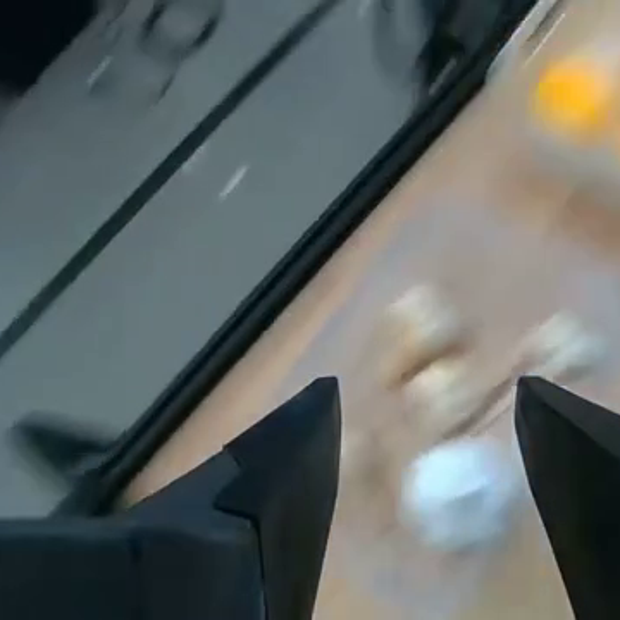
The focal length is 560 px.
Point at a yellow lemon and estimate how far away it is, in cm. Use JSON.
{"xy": [574, 85], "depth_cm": 35.5}
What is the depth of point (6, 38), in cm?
185.3
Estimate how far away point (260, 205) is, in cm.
151.0
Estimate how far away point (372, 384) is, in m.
0.373
